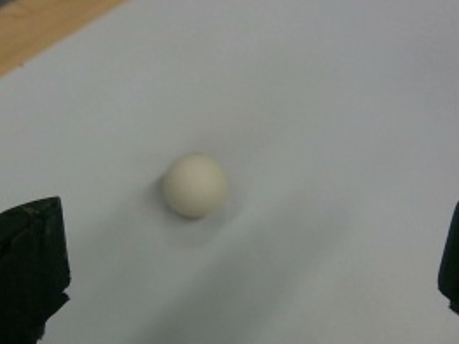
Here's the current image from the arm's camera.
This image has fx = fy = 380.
I'm wondering whether the ball is less wide than 100 mm.
Yes.

How far does the ball lie from the point of view of this shot (mm)? Digits only.
224

